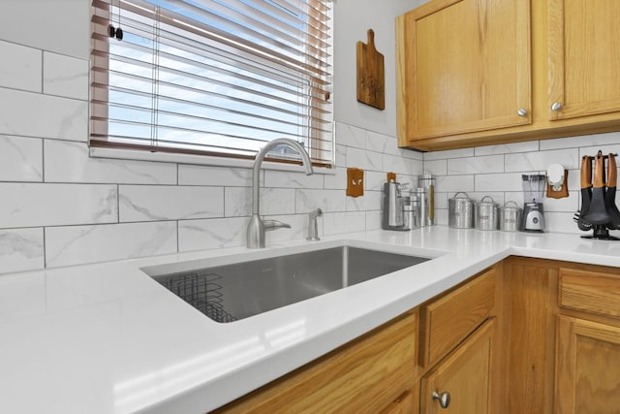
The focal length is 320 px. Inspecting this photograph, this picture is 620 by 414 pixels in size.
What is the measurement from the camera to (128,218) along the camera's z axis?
0.87 m

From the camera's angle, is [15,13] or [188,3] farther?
[188,3]

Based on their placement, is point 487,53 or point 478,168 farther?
point 478,168

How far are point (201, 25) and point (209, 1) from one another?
3.8 inches

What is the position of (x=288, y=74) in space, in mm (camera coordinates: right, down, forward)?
(-90, -545, 1319)

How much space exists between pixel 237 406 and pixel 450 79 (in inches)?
68.7

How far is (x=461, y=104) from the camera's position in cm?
161

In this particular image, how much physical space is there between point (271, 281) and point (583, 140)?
1.58m

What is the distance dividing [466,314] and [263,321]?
0.69 metres

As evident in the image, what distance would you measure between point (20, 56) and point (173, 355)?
2.64ft

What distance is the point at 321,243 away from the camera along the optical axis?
1.23 meters

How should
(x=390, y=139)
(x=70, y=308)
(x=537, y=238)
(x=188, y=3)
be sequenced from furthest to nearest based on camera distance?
1. (x=390, y=139)
2. (x=537, y=238)
3. (x=188, y=3)
4. (x=70, y=308)

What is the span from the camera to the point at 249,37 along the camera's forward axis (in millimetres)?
1188

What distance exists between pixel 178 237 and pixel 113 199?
20 cm

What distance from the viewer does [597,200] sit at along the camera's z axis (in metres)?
1.33

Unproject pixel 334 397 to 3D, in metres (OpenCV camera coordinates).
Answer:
(0.04, 0.29, 0.49)

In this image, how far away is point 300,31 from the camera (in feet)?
4.40

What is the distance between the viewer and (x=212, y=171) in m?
1.03

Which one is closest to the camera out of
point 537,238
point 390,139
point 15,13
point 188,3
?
point 15,13

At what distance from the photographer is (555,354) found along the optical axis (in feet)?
3.63

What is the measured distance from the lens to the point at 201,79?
1.04m

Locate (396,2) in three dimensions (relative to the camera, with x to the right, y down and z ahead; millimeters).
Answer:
(493, -1162, 1825)

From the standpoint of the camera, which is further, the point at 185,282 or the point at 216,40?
the point at 216,40
